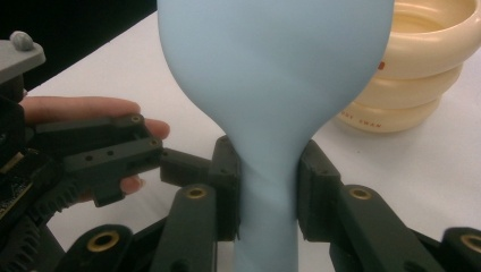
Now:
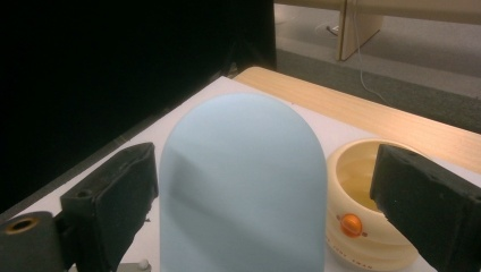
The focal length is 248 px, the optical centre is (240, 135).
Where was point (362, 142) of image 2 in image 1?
out of view
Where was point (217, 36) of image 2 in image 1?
out of view
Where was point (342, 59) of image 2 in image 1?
out of view
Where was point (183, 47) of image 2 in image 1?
out of view
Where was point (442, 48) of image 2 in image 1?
out of view
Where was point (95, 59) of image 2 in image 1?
out of view
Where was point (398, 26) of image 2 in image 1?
out of view
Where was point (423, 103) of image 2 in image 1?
hidden
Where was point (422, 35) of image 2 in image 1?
out of view
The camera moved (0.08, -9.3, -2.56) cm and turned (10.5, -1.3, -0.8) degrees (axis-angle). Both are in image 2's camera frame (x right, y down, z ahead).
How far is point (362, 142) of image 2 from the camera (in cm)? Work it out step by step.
In image 1: out of view, so can't triangulate
Depth by eye: about 24.0 cm
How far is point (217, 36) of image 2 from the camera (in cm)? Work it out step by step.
In image 1: out of view, so can't triangulate
Depth by eye: about 133.5 cm
